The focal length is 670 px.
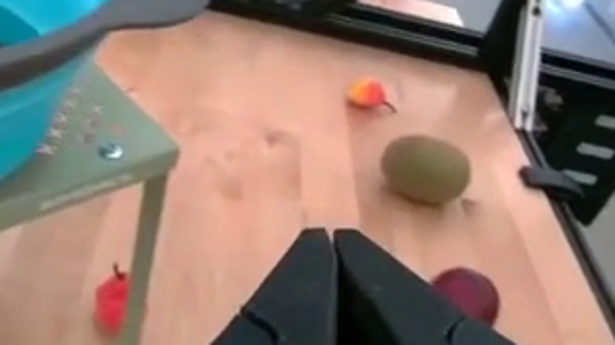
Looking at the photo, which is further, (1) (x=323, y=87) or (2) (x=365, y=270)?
(1) (x=323, y=87)

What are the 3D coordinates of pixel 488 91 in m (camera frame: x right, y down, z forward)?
(0.201, -0.092, 0.756)

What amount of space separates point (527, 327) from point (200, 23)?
440 millimetres

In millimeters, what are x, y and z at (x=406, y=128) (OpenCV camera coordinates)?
(93, -43, 648)

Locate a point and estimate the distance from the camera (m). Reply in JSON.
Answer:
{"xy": [334, 315], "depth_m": 0.079}

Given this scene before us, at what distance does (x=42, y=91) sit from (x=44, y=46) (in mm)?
27

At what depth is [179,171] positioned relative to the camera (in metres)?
0.51

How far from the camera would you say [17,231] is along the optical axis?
1.368 ft

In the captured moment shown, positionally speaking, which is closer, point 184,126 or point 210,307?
point 210,307

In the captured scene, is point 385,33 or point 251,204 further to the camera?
point 385,33

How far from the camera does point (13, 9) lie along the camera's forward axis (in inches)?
10.79

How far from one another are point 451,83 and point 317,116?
0.20 meters

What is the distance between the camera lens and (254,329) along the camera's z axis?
71 millimetres

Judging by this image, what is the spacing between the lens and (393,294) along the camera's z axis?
82 mm

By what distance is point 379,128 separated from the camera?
635 mm

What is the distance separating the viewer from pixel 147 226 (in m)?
0.32

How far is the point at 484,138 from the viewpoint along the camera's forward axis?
2.203 feet

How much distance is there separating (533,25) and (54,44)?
0.66m
